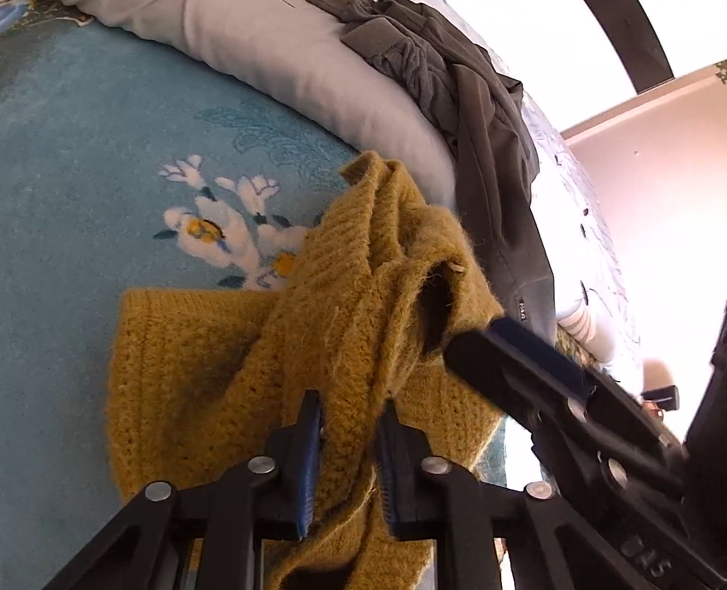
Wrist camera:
Please report how much more distance separates the camera from the point at (313, 86) than from the mustard-yellow knitted sweater located at (208, 364). Use a full sentence.
Answer:
From the camera, the point at (313, 86) is more distant than the mustard-yellow knitted sweater located at (208, 364) by 4.3 in.
Depth reading at the point at (202, 365)? Use a full sentence.
Answer:
From where the picture was taken, the point at (202, 365) is about 5.6 in away.
Which is further into the scene, the point at (566, 280) or the point at (249, 482)? Use a full sentence.
Answer:
From the camera's viewpoint, the farther of the point at (566, 280) and the point at (249, 482) is the point at (566, 280).
How far would I have to move to get from the point at (202, 365) to the point at (554, 186) in a straight line? Use a full sentence.
Answer:
The 3D distance between the point at (202, 365) and the point at (554, 186) comes to 29.6 in.
the depth at the point at (235, 307)? Use a full sentence.
Answer:
The camera's distance to the point at (235, 307) comes out to 6.3 in.
